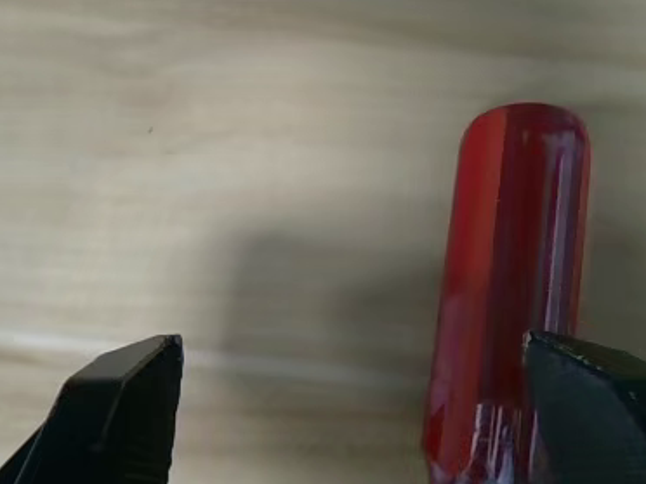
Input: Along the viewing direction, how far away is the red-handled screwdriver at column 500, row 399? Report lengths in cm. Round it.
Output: 10 centimeters
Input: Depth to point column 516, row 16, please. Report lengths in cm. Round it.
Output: 14 centimeters
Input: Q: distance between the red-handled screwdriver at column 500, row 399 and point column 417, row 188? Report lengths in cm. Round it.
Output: 5 centimeters
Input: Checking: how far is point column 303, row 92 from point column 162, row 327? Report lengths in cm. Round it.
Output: 5 centimeters
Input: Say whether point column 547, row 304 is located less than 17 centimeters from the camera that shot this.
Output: yes
